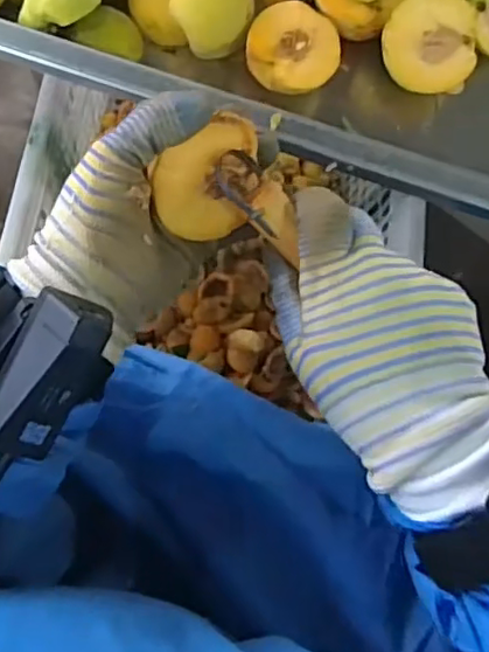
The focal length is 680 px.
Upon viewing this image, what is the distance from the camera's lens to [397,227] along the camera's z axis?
2.021 feet

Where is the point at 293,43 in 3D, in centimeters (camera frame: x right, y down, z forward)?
(3.4, -19.2, 44.8)

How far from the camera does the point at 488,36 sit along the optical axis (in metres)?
0.479

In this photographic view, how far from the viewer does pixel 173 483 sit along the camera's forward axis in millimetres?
401

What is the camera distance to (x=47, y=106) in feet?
1.873

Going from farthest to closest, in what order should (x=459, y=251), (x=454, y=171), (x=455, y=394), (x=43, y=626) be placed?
1. (x=459, y=251)
2. (x=454, y=171)
3. (x=455, y=394)
4. (x=43, y=626)

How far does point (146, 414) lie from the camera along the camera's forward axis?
1.304 ft

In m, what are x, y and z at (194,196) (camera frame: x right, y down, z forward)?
(-0.026, -0.067, 0.343)

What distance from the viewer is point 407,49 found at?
1.504 feet

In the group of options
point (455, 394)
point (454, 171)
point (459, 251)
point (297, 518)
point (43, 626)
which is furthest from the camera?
point (459, 251)

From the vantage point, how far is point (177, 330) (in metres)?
0.695

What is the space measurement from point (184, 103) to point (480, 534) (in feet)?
0.734

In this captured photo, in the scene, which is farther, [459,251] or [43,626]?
[459,251]

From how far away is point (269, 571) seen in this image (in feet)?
1.286

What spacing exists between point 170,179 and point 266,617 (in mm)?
232

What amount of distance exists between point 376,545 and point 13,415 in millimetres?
205

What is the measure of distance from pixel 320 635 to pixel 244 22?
0.362 metres

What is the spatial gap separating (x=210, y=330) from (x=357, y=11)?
32.8cm

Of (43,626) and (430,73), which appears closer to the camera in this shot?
(43,626)

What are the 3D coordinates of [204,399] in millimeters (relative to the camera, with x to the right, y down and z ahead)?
(-25, 39, 404)

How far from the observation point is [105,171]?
302 mm

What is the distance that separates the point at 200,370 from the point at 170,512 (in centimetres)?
7.9

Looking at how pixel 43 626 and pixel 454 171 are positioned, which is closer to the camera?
pixel 43 626
